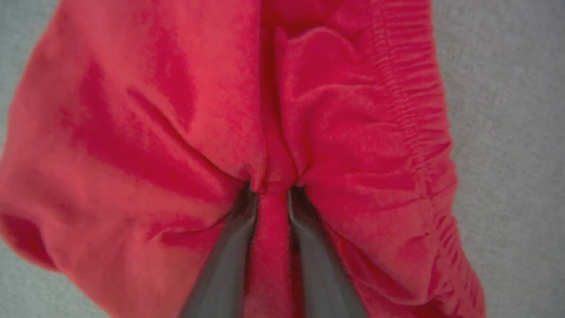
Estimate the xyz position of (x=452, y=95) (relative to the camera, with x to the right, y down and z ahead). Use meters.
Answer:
(0.079, -0.034, 0.097)

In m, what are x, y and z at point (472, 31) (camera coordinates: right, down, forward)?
(0.093, -0.067, 0.099)

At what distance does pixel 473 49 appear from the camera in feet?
0.327

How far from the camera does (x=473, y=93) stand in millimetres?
102

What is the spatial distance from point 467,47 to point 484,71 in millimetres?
15

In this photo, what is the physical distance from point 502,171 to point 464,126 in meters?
0.036

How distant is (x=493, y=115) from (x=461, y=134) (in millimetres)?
22

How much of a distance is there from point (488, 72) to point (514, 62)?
19mm

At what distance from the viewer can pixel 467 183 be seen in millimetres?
108

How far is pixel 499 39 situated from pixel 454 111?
48 millimetres

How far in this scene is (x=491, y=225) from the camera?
0.372 ft

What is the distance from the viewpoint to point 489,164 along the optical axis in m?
0.108

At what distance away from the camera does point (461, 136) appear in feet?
0.342

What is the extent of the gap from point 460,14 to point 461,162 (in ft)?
0.235

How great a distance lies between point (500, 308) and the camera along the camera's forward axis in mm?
125

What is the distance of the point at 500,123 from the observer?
10.6 cm

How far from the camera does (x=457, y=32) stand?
0.098 meters

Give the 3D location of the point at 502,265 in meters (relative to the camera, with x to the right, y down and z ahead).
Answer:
(0.130, 0.057, 0.119)
